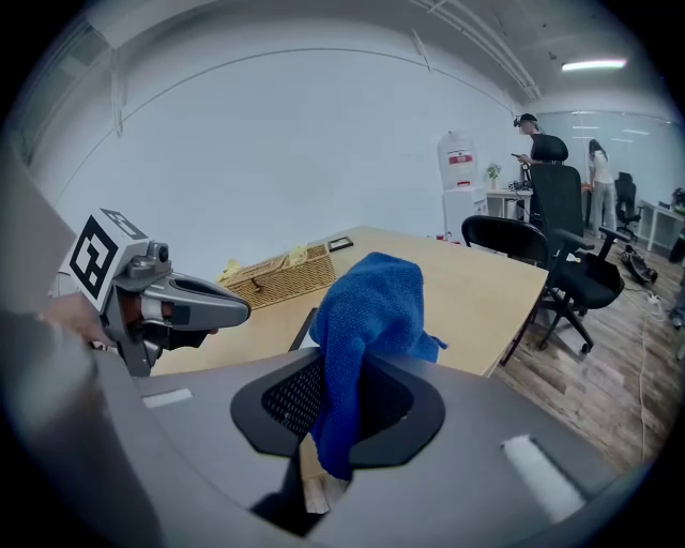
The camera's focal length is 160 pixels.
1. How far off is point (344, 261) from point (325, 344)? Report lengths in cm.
49.2 centimetres
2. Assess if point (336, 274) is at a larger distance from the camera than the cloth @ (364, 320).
yes
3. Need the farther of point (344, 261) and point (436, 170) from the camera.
point (436, 170)
